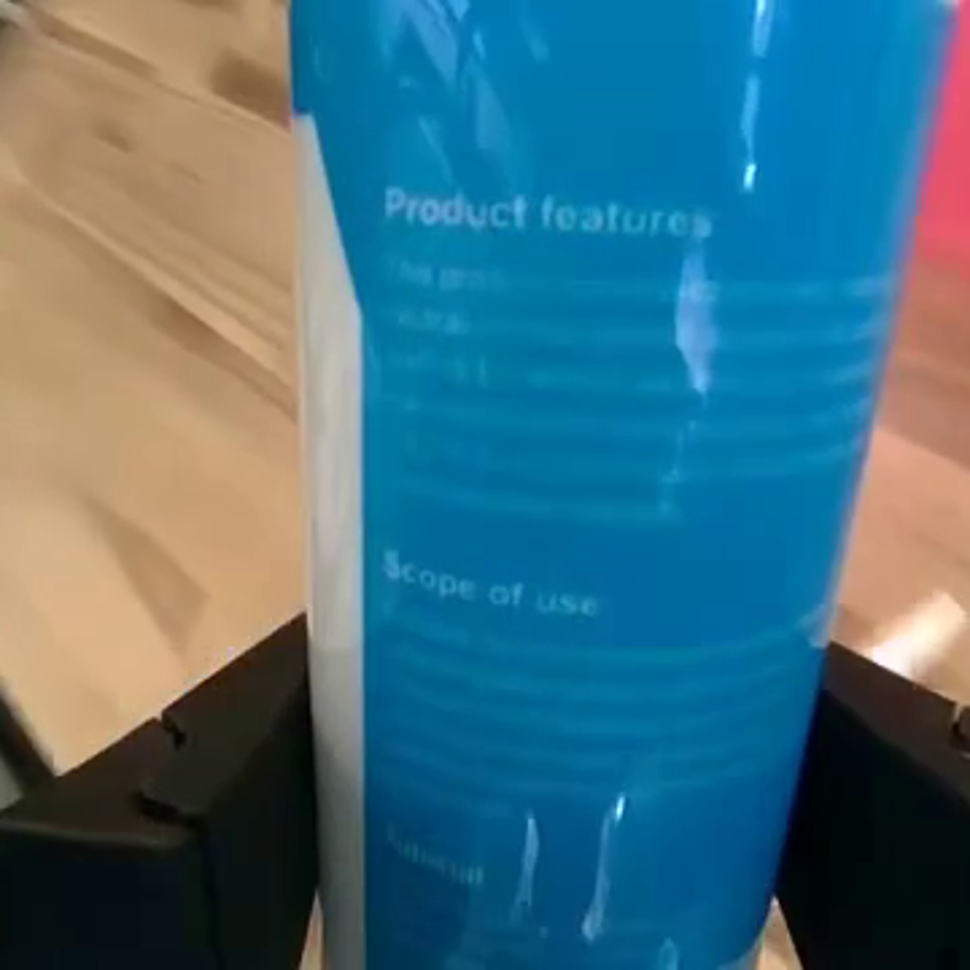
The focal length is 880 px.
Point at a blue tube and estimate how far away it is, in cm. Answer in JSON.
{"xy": [612, 176], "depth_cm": 5.2}
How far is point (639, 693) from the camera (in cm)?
6.2
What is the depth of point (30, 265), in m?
0.452
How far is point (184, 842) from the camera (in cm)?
5.7
